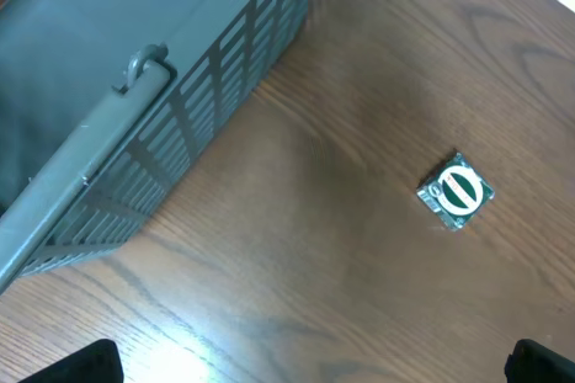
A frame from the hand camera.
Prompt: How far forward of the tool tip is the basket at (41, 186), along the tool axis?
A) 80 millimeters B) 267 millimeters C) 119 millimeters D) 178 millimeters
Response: A

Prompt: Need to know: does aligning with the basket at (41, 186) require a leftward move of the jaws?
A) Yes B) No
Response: A

